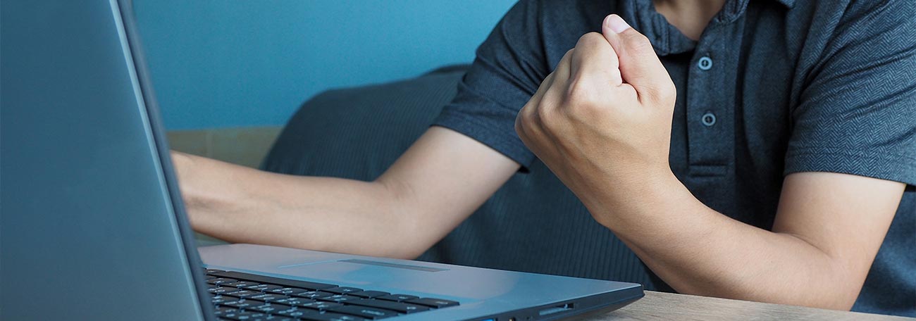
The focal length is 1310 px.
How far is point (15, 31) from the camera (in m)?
0.582
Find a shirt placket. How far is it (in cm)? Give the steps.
Location: (712, 103)
Edge pixels: (708, 176), (719, 24)
Size in the image = sqrt((719 - 708)^2 + (176 - 24)^2) = 152 px
True size: about 13.5 cm
Distance = focal length * true size / size in the image = 1310 * 13.5 / 152 = 116.3 cm
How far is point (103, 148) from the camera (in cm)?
58.6
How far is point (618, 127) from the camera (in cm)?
84.5
